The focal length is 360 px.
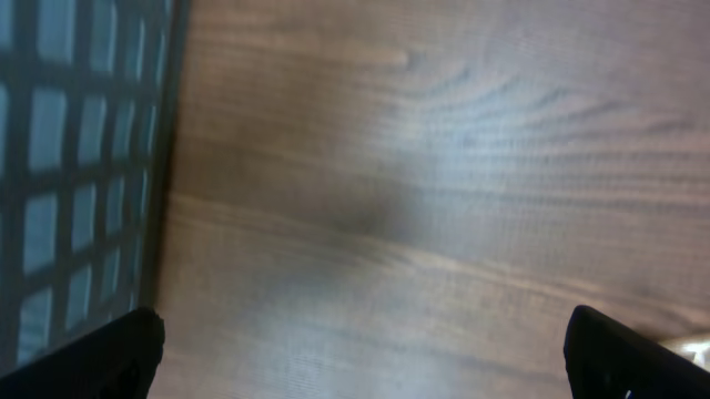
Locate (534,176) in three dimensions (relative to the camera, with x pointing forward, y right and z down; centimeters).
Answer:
(23.6, 11.7, -1.6)

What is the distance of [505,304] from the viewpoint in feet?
0.827

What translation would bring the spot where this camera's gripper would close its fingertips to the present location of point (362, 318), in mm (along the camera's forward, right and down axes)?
(162, 5, 50)

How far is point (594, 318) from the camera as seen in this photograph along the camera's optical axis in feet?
0.260

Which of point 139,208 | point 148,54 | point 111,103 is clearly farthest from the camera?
point 139,208

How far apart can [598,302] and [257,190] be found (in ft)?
0.815

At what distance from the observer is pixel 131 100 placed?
0.168m

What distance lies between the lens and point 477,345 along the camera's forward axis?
25.8 cm

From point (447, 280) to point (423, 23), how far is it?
0.555 feet

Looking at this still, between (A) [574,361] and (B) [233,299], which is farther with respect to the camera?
(B) [233,299]

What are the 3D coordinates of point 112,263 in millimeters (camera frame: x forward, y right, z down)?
(181, -124, 32)

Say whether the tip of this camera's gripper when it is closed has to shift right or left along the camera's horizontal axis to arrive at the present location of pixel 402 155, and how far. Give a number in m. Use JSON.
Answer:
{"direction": "right", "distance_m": 0.031}

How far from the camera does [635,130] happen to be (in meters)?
0.229

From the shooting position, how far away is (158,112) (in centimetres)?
19.6

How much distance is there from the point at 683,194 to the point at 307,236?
9.90 inches

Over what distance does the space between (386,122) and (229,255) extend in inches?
5.57

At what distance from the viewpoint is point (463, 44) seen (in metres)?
0.223

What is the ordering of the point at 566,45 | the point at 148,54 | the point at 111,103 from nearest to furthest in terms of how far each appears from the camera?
1. the point at 111,103
2. the point at 148,54
3. the point at 566,45

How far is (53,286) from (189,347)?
14.8 cm

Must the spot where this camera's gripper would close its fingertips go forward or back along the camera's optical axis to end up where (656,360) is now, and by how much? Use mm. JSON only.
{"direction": "back", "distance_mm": 32}

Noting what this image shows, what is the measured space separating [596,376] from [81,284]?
0.189 m

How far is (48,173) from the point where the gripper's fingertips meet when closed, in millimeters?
119

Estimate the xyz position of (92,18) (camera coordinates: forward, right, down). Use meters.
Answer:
(0.132, -0.098, -0.068)

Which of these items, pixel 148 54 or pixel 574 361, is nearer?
pixel 574 361

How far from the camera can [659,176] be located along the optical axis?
0.767 ft

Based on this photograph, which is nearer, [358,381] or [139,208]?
[139,208]

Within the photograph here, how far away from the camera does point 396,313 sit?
0.839 ft
